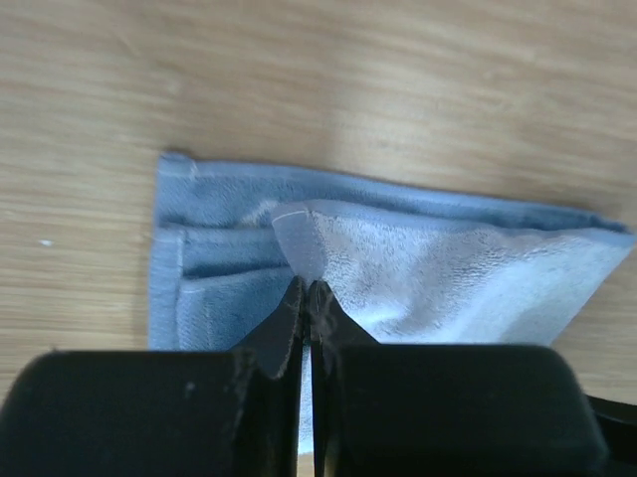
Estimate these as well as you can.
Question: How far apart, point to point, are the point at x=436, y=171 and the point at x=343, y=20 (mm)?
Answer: About 81mm

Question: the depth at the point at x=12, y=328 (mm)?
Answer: About 203mm

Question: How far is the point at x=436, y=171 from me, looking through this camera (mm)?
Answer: About 192mm

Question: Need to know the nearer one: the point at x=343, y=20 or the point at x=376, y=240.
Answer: The point at x=343, y=20

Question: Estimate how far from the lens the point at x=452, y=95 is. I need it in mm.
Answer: About 173mm

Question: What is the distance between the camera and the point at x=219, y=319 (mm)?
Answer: About 198mm

